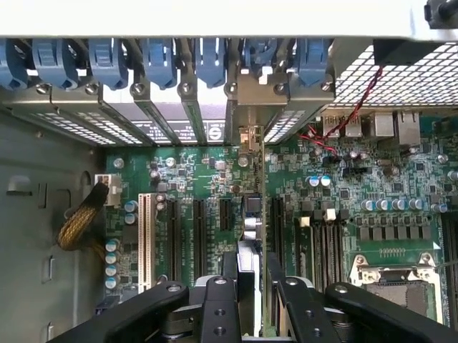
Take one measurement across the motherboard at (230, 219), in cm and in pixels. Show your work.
True span ≈ 28.1 cm
Edges: (106, 219), (452, 221)
Span in the image = sqrt((452 - 106)^2 + (221 - 219)^2) = 346 px
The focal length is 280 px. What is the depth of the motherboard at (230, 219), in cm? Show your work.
Depth = focal length * true span / span in the image = 280 * 28.1 / 346 = 22.7 cm
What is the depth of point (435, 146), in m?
0.237
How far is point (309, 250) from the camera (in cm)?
22.4
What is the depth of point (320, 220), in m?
0.212
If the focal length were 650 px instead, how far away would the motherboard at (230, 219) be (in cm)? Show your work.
Depth = focal length * true span / span in the image = 650 * 28.1 / 346 = 52.8 cm
